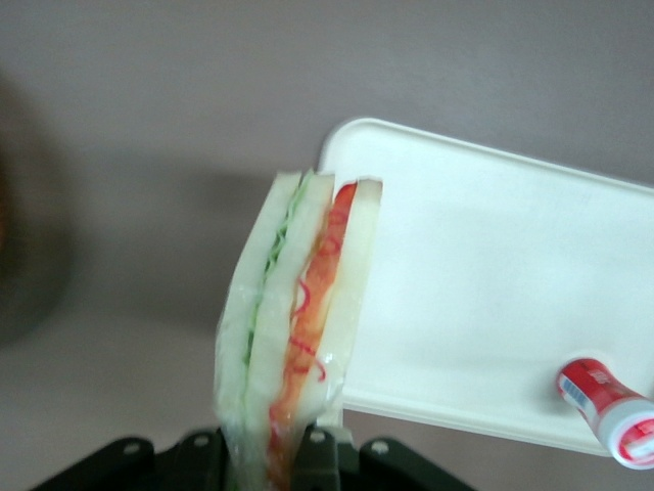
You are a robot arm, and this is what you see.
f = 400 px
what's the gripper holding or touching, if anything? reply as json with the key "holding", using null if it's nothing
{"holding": "wrapped sandwich"}
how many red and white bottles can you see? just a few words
just one
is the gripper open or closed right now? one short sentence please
it's partly closed, with its jaws gripping something.
Please tell me the depth of the triangular white-bread sandwich at 291,338 as seen from the camera. (in metres) Number only.
0.138
